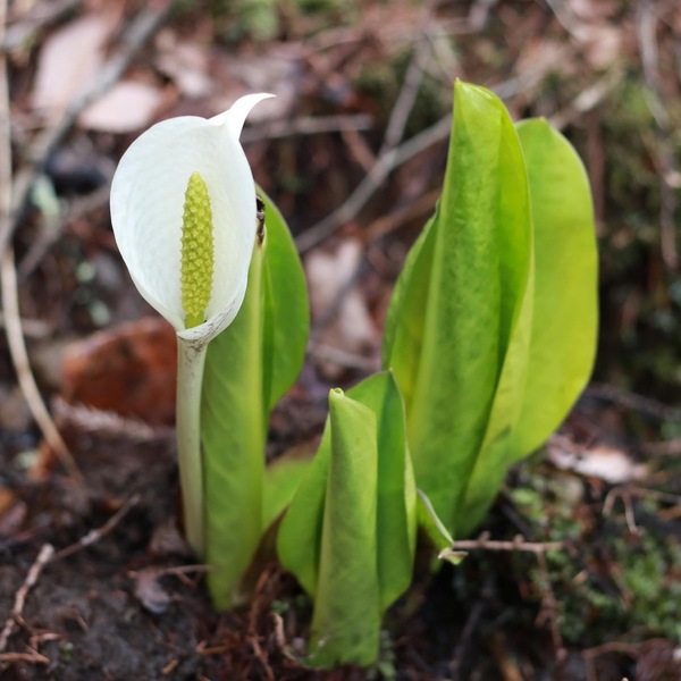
| distance between the skunk cabbage plant at (190, 251) and the plant stem at (190, 439) | 9.1 cm |
| distance between the broad green leaf at (462, 300) and the spot at (505, 187) | 4.7 cm |
| distance between the spot at (535, 391) and the spot at (455, 431) | 5.0 cm |
| more distant: the skunk cabbage plant at (190, 251) or the spot at (535, 391) | the spot at (535, 391) |
| depth to the plant stem | 49.8 cm |
| the spot at (235, 442) distance to camera | 50.1 cm |
| depth of the broad green leaf at (462, 300) | 49.6 cm |
